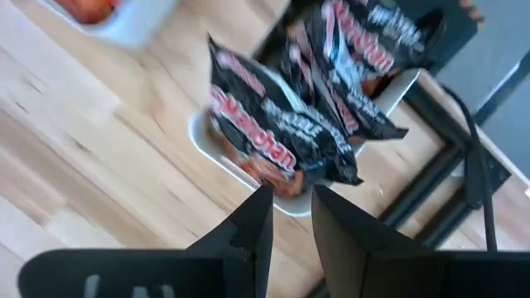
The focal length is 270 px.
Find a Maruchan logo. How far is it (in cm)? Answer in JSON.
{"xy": [227, 108], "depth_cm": 20.6}
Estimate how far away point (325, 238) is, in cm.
8.6
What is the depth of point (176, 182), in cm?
31.6
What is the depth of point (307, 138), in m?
0.213
